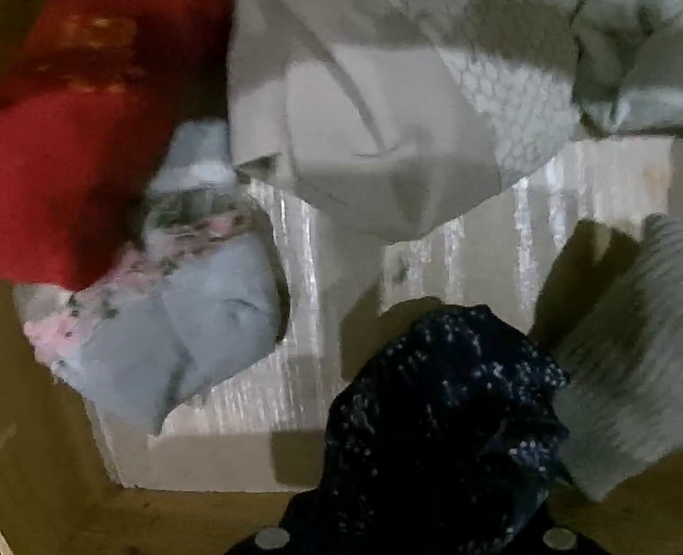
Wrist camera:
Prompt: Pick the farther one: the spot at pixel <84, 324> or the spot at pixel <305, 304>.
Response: the spot at pixel <305, 304>

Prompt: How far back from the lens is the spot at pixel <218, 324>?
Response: about 121 mm

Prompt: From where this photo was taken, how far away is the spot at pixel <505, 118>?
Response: about 97 mm

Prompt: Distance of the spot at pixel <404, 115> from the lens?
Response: about 94 mm

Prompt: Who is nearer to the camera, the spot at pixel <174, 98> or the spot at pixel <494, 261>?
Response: the spot at pixel <174, 98>

